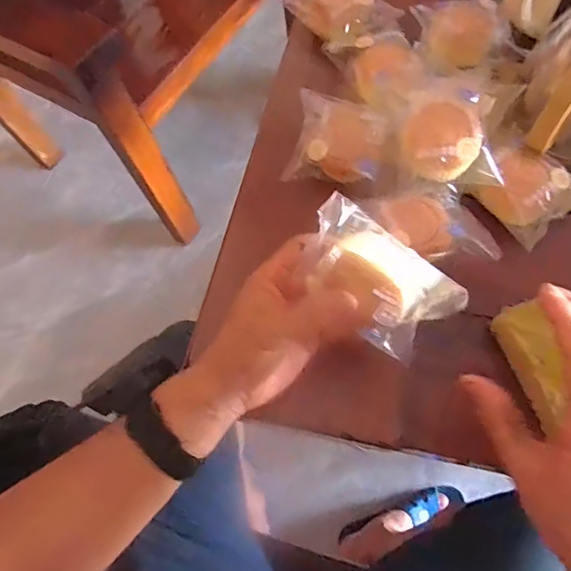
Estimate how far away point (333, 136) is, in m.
0.485
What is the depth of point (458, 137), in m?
0.435
